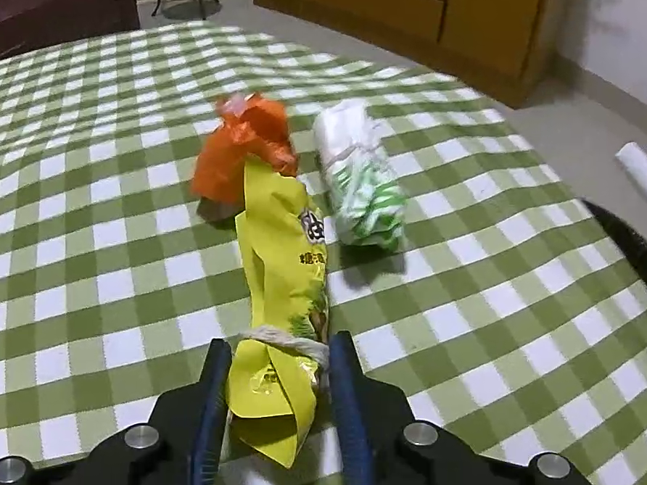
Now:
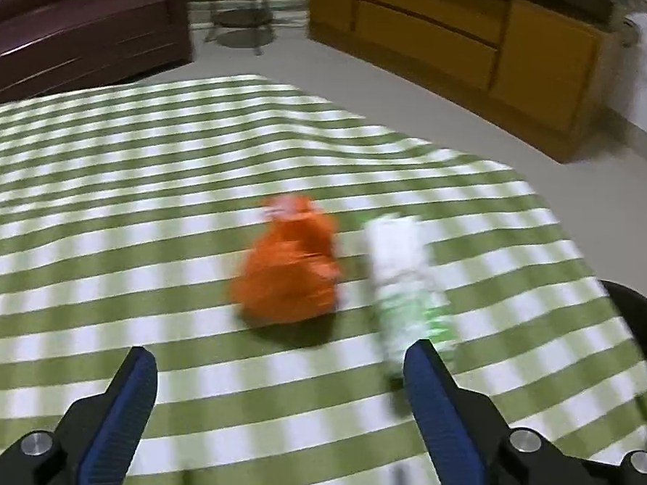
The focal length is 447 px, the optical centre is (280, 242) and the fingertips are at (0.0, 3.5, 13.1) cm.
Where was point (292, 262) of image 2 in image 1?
[244, 139]
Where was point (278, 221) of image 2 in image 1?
[230, 112]
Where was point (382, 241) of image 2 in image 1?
[330, 125]
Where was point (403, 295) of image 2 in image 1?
[352, 167]
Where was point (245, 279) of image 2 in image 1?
[201, 168]
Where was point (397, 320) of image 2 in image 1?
[349, 187]
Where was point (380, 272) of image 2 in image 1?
[329, 151]
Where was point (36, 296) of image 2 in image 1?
[1, 222]
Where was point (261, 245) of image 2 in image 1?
[213, 139]
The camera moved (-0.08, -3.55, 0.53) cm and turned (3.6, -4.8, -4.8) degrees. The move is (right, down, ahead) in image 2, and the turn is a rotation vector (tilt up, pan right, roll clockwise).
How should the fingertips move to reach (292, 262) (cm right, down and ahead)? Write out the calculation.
Match in image 1: (244, 139)
Lens distortion: small
Corrected for the turn = (244, 139) rotated by (-3.6, 4.8, 4.8) degrees = (289, 167)
Disparity in y = 167 - 262 = -95 px
Pixels from centre = 167 - 242 = -75 px
Depth = (focal length × move down - pixels from centre × move ahead) / disparity = (447 × (-3.55) - (-75) × 0.53) / (-95) = (-1586.85 - (-39.75)) / (-95) = -1547.1 / (-95) = 16.3 cm
Right of the camera = (x - centre x) × depth / focal length = (292 - 280) × 16.3 / 447 = 0.4 cm
Down from the camera = (y - centre y) × depth / focal length = (262 - 242) × 16.3 / 447 = 0.7 cm
From the fingertips = (right, down, depth) - fingertips = (0.4, 0.7, 16.3) - (0.0, 3.5, 13.1) = (0.4, -2.8, 3.2) cm
Is that point where the fingertips would close? no
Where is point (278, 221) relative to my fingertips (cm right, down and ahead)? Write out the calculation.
Match in image 1: (230, 112)
Lens distortion: small
Corrected for the turn = (230, 112) rotated by (-3.6, 4.8, 4.8) degrees = (278, 140)
Disparity in y = 140 - 221 = -81 px
Pixels from centre = 140 - 242 = -102 px
Depth = (focal length × move down - pixels from centre × move ahead) / disparity = (447 × (-3.55) - (-102) × 0.53) / (-81) = (-1586.85 - (-54.06)) / (-81) = -1532.79 / (-81) = 18.9 cm
Right of the camera = (x - centre x) × depth / focal length = (278 - 280) × 18.9 / 447 = -0.1 cm
Down from the camera = (y - centre y) × depth / focal length = (221 - 242) × 18.9 / 447 = -0.9 cm
From the fingertips = (right, down, depth) - fingertips = (-0.1, -0.9, 18.9) - (0.0, 3.5, 13.1) = (-0.1, -4.4, 5.8) cm
Is that point where the fingertips would close? no
